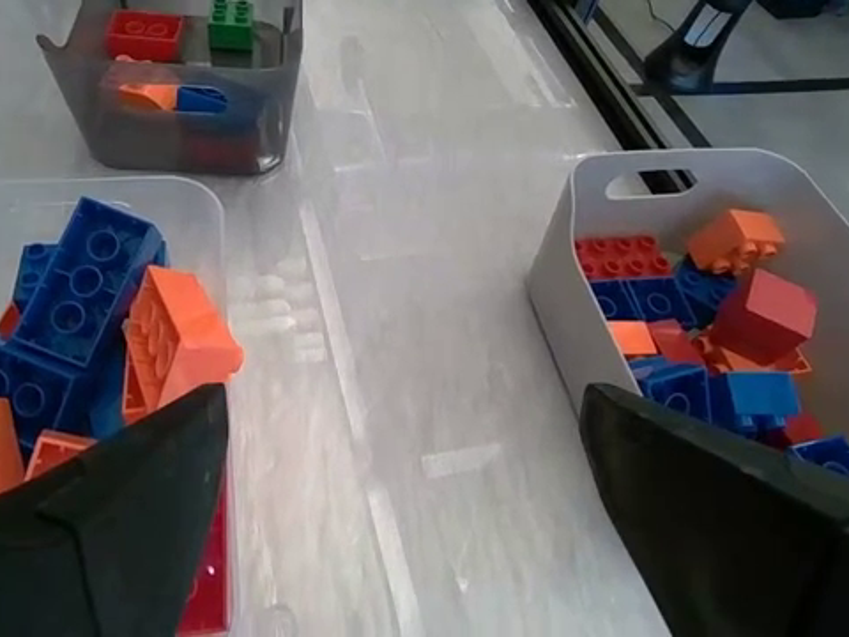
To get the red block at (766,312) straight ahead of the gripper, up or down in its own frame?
In gripper coordinates, pointing straight at the red block at (766,312) requires the gripper to move down.
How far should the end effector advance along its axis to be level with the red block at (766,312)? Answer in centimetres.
Approx. 16.0 cm.
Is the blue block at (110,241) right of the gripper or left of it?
The answer is left.
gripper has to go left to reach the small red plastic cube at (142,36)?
yes
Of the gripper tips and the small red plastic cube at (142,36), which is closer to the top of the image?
The small red plastic cube at (142,36) is nearer the top of the image than the gripper tips.
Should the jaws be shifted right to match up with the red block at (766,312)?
yes
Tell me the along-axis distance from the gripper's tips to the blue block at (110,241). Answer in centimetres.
Still 14.0 cm.
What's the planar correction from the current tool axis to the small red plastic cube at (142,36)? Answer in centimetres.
Move the gripper 16.1 cm to the left and 10.4 cm up.
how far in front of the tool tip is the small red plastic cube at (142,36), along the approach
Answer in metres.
I'd say 0.368 m.
